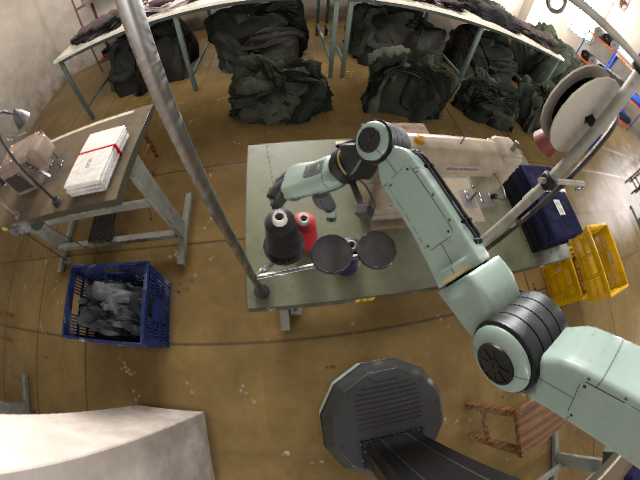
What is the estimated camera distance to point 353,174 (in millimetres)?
421

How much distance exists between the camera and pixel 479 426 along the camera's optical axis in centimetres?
111.1

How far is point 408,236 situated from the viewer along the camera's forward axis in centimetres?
75.0

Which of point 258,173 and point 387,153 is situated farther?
point 258,173

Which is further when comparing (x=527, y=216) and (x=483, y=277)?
(x=527, y=216)

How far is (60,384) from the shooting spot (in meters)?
1.02

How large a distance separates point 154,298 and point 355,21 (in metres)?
3.10

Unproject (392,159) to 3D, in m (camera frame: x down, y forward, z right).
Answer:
(-0.113, 0.361, 0.102)

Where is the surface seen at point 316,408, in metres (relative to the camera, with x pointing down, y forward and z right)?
(0.841, 1.174, -0.017)

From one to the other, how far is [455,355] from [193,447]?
1430 millimetres

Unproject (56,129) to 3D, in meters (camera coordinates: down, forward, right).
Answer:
(-1.408, 2.066, -3.356)

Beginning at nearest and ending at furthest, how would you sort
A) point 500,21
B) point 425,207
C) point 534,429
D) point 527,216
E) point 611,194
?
point 425,207 → point 527,216 → point 534,429 → point 500,21 → point 611,194

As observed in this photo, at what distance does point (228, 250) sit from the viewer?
151.7 centimetres

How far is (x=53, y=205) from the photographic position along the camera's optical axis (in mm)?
719

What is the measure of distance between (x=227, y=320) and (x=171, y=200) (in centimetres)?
92.4

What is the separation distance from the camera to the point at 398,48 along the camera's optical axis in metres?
1.79

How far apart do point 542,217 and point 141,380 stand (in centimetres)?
199.8

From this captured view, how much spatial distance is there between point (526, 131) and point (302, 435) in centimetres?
344.1

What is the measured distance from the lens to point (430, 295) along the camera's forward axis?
4.776 feet

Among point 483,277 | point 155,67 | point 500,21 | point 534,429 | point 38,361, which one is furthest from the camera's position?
point 500,21

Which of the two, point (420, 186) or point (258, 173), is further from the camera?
point (258, 173)

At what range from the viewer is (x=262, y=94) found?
1702mm

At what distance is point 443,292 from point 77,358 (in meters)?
2.03
